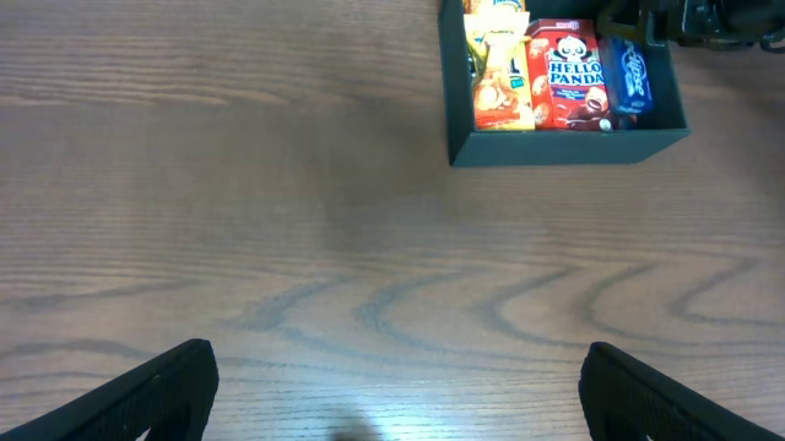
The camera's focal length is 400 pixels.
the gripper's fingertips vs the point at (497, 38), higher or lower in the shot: lower
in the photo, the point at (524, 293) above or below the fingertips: above
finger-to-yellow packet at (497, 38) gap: 35.1 cm
